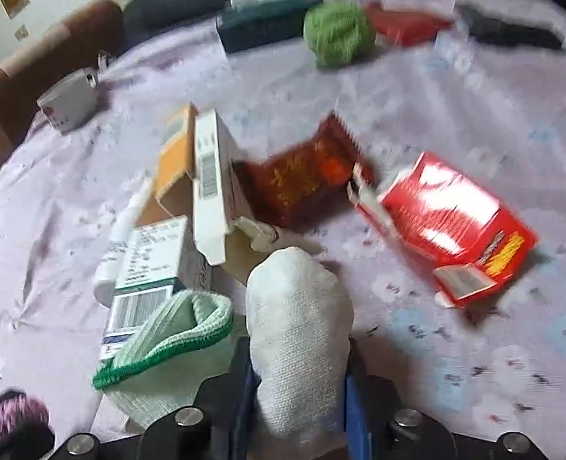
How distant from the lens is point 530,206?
0.541 ft

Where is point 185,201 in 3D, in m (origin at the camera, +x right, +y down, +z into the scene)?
(-0.048, -0.014, 0.174)

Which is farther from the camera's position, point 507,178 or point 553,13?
point 553,13

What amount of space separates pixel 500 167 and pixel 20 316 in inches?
13.51

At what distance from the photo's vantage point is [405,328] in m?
0.14

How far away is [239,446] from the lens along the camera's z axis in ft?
0.23

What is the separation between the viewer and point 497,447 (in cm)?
5.9

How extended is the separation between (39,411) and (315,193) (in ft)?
0.56

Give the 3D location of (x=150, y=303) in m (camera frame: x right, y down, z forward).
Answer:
(-0.056, 0.030, 0.143)

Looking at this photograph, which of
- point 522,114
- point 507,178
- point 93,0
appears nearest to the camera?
point 507,178

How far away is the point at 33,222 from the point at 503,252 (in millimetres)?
381

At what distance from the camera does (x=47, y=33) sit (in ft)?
4.33

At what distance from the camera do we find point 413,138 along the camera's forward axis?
0.23 m

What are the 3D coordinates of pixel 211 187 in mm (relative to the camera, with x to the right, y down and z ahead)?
(-32, -19, 161)

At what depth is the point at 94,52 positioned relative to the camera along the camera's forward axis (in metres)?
1.54

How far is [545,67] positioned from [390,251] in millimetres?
285

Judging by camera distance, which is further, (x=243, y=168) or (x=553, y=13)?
(x=553, y=13)

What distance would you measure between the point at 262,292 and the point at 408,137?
0.18m

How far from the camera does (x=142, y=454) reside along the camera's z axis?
5.9 cm

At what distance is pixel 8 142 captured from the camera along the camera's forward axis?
1237mm

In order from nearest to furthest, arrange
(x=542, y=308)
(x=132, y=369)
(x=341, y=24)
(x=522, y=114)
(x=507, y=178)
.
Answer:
(x=132, y=369), (x=542, y=308), (x=507, y=178), (x=522, y=114), (x=341, y=24)

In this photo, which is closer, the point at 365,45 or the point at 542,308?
the point at 542,308

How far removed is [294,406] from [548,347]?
4.42 inches
